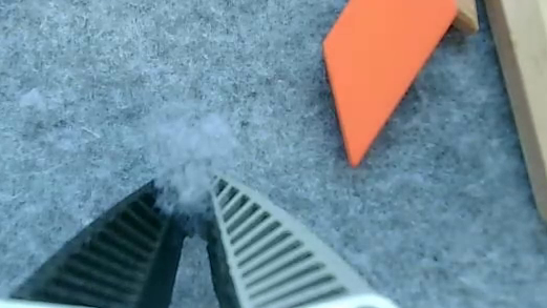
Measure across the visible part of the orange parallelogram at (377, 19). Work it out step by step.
Physical size ≈ 2.3 cm
Opposite edges: (348, 1), (431, 54)
Apparent size = √((431 − 348)² + (54 − 1)²) = 98 px
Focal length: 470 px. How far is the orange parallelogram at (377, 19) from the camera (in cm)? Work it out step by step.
Distance = focal length × physical size ÷ apparent size = 470 × 2.3 ÷ 98 = 11.0 cm
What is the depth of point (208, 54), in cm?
13.3
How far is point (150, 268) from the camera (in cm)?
9.3
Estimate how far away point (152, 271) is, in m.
0.094
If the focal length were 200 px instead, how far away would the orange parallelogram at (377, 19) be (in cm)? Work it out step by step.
Distance = focal length × physical size ÷ apparent size = 200 × 2.3 ÷ 98 = 4.7 cm
